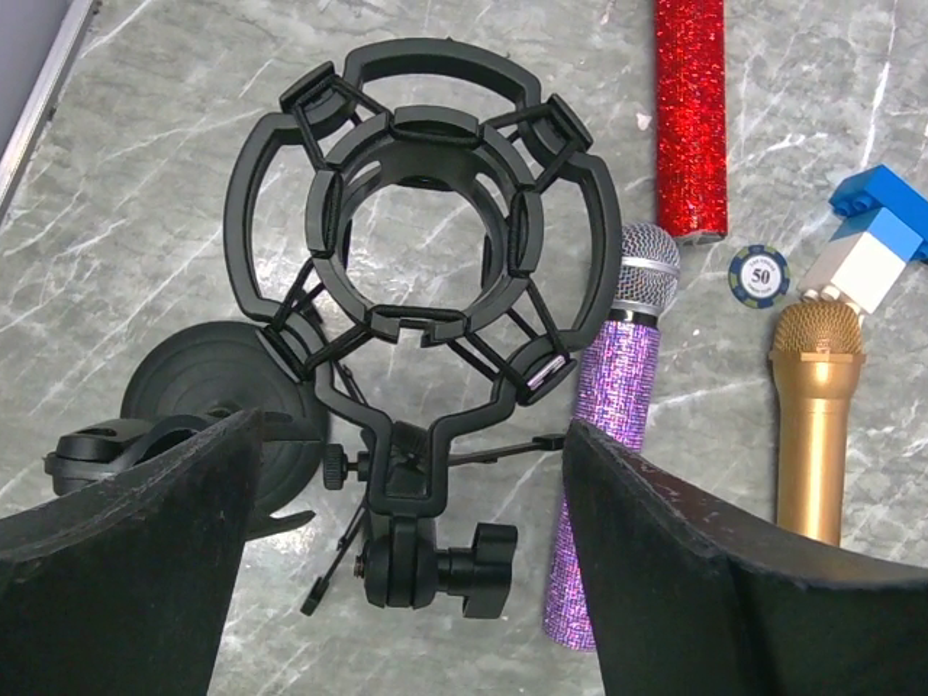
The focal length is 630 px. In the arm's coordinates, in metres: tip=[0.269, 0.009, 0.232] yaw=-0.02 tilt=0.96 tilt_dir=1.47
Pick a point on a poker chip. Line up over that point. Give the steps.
Poker chip: pixel (757, 264)
Spot straight below the gripper: (385, 408)
Gap right in the picture ≈ 0.230 m
Gap up in the picture ≈ 0.091 m
Picture right, in the arm's axes = (cos(yaw), sin(yaw)) = (cos(-0.02), sin(-0.02)) = (1.000, -0.020)
Picture up, in the arm's axes = (-sin(yaw), cos(yaw)) = (0.020, 1.000)
Move = gap right × picture right + gap up × picture up = 0.230 × (1.000, -0.020) + 0.091 × (0.020, 1.000) = (0.232, 0.086) m
New position = tip + move = (0.269, 0.009) + (0.232, 0.086) = (0.501, 0.095) m
Distance to move = √(0.232² + 0.086²) = 0.247 m
Lined up before moving (within 0.02 m)? 0.247 ≥ 0.02, so no
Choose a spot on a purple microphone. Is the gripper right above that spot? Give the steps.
Purple microphone: pixel (621, 355)
Spot straight below the gripper: (385, 408)
Gap right in the picture ≈ 0.127 m
Gap up in the picture ≈ 0.030 m
Picture right, in the arm's axes = (cos(yaw), sin(yaw)) = (cos(-0.02), sin(-0.02)) = (1.000, -0.020)
Picture up, in the arm's axes = (-sin(yaw), cos(yaw)) = (0.020, 1.000)
Move = gap right × picture right + gap up × picture up = 0.127 × (1.000, -0.020) + 0.030 × (0.020, 1.000) = (0.128, 0.027) m
New position = tip + move = (0.269, 0.009) + (0.128, 0.027) = (0.397, 0.036) m
Distance to move = √(0.128² + 0.027²) = 0.131 m
Lined up (within 0.02 m)? 0.131 ≥ 0.02, so no
